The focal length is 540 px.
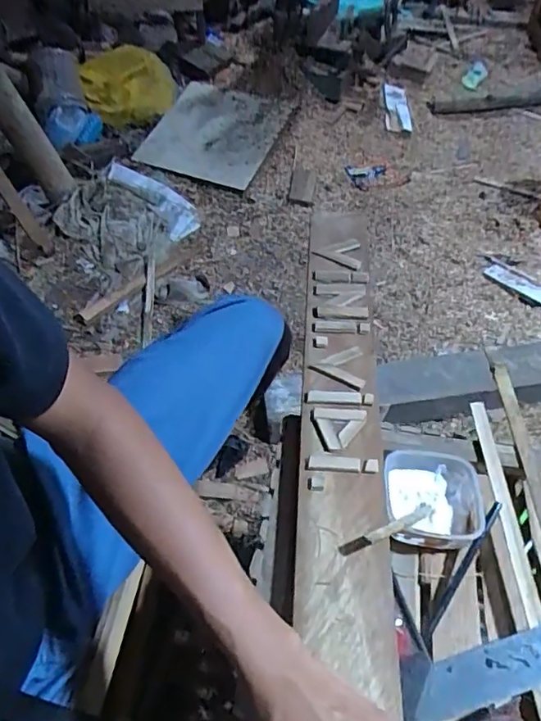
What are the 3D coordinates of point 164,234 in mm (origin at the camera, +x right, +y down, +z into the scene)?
(-266, -316, 1342)

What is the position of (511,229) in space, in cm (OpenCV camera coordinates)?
(63.4, -34.4, 141.0)

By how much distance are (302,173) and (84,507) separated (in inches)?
47.56

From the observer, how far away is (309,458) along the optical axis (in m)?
0.536

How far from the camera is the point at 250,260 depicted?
1324 millimetres

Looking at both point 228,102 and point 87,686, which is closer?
point 87,686

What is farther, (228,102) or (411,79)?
(411,79)

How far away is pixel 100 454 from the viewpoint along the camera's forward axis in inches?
15.51

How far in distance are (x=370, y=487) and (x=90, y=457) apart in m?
0.267

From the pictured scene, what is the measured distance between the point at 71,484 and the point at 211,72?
1.547m

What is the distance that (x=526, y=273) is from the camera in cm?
129.2

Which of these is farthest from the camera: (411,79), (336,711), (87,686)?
(411,79)

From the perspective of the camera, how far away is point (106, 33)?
1.688m

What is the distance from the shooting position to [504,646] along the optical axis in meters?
0.452

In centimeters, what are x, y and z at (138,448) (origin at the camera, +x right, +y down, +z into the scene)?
(-9.9, 6.6, 40.4)

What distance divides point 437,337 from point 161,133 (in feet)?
3.195

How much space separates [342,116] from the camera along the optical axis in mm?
1655

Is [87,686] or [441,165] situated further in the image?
[441,165]

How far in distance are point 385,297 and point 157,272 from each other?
0.548m

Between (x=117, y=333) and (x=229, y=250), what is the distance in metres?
0.360

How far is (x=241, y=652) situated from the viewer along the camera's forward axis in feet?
1.255

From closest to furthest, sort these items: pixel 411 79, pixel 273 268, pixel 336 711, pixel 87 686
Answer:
pixel 336 711 → pixel 87 686 → pixel 273 268 → pixel 411 79

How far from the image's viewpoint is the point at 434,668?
1.489 feet
